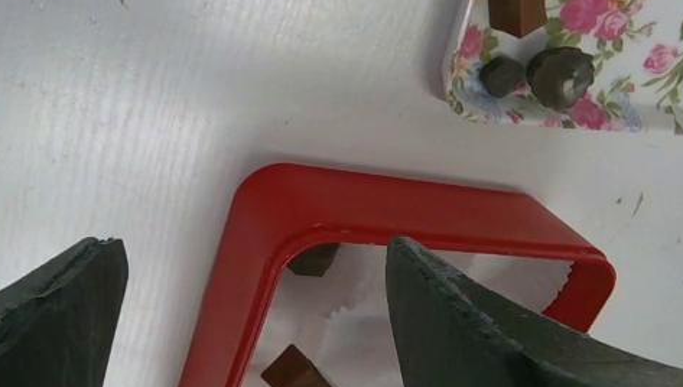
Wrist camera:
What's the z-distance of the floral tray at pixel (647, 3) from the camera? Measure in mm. 316
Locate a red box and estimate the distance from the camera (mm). (259, 205), 268 mm
